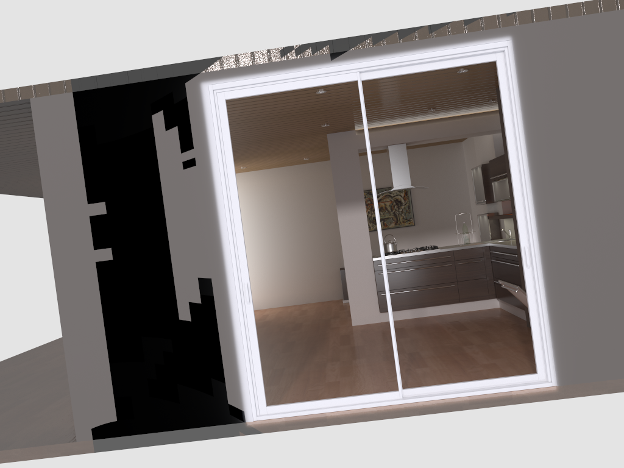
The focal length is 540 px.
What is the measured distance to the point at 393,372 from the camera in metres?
4.96

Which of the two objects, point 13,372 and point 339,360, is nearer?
point 339,360

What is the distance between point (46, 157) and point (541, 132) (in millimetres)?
3778

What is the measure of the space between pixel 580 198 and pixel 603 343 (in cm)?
108

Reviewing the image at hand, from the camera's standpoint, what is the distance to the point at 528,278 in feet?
13.4

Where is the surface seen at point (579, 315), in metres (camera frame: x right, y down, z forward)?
(1.99, 0.60, 4.01)

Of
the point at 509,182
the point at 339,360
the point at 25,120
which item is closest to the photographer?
the point at 25,120

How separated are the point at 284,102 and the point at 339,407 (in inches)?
117

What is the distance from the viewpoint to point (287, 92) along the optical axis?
5036 millimetres

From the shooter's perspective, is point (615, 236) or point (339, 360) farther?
point (339, 360)

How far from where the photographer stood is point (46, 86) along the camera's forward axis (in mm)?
4193

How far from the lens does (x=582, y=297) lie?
4008mm

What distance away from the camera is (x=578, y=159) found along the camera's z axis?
4.00m

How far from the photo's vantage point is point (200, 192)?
4.14 meters

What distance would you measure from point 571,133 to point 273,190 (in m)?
7.05

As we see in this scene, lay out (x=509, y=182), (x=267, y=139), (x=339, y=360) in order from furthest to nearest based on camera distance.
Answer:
(x=267, y=139) → (x=509, y=182) → (x=339, y=360)

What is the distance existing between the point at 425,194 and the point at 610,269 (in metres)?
6.47

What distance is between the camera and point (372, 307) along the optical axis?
24.7 ft

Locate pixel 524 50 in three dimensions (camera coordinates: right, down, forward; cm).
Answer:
(158, -136, 401)

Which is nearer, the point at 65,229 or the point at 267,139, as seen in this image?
the point at 65,229

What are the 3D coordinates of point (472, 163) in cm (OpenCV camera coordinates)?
(291, -129, 981)

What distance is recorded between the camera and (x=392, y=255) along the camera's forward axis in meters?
7.47

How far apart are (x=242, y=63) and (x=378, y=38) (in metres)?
1.04
